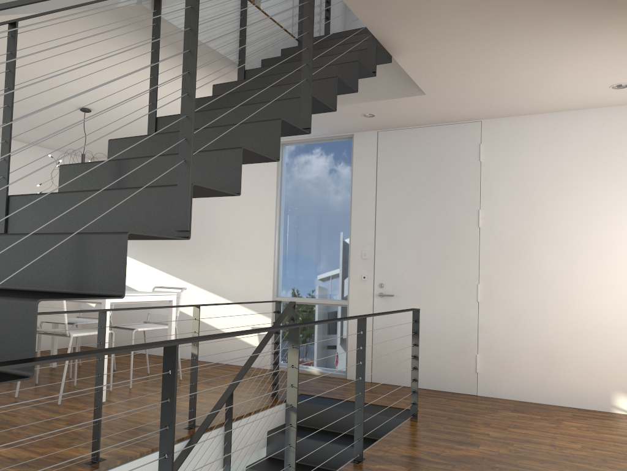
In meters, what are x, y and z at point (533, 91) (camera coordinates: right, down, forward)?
(1.50, -1.08, 3.69)

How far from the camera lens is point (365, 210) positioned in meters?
4.80

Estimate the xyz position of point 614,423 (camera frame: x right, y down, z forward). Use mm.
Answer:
(1965, 1132, 3544)

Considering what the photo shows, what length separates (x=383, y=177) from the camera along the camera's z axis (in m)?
4.74

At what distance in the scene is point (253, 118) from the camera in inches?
95.4

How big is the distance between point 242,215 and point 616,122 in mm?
3303

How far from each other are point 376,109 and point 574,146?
1.50 meters

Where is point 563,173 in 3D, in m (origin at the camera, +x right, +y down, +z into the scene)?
(1.88, -0.57, 4.08)

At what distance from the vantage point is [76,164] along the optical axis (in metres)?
2.22

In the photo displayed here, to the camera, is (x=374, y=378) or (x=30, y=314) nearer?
(x=30, y=314)

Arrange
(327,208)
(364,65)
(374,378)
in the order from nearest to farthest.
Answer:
1. (364,65)
2. (374,378)
3. (327,208)

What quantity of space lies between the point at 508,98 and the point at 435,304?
5.52 ft

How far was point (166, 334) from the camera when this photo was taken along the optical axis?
5767 mm

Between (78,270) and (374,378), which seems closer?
(78,270)

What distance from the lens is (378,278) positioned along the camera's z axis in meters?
4.71

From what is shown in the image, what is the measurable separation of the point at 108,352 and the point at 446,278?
11.6 feet

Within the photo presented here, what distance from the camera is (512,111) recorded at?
4.16 m

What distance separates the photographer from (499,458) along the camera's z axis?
2.77 meters

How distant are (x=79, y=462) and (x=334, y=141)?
3.47 m

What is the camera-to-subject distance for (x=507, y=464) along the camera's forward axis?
2.68m

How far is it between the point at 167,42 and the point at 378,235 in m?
2.40

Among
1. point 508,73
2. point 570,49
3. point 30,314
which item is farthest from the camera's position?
point 508,73

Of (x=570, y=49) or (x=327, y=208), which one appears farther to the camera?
(x=327, y=208)
